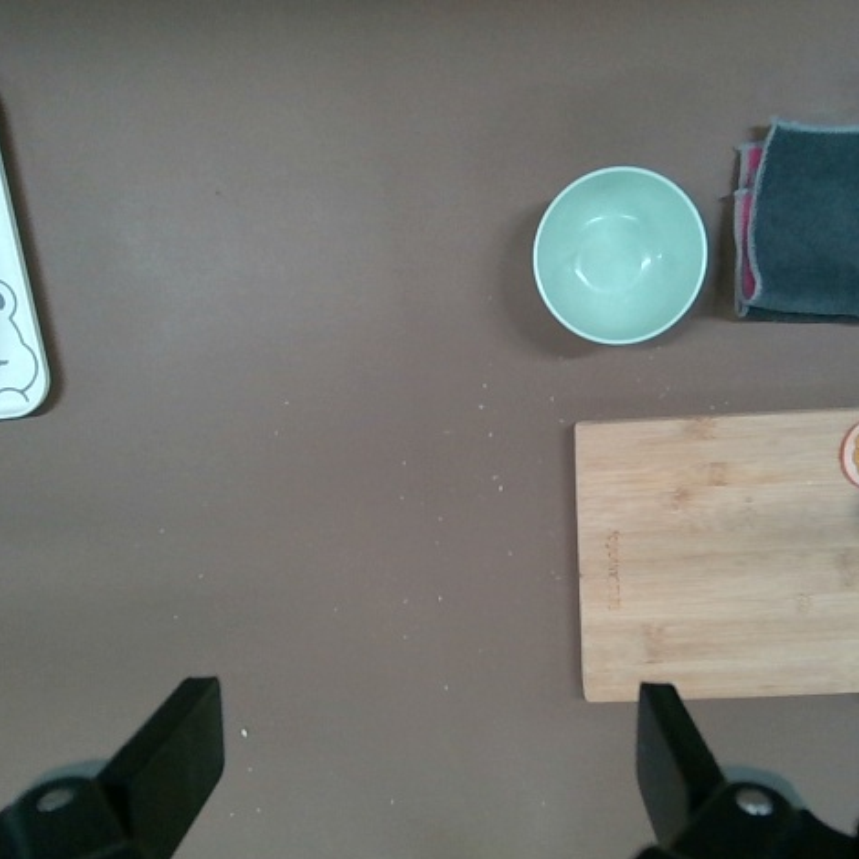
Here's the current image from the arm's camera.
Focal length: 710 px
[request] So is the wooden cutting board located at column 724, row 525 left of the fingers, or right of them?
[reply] right
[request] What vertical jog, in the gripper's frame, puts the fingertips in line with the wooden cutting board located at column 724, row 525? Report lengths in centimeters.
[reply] 5.3 centimeters down
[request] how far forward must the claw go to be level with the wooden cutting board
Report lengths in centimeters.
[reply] 39.3 centimeters
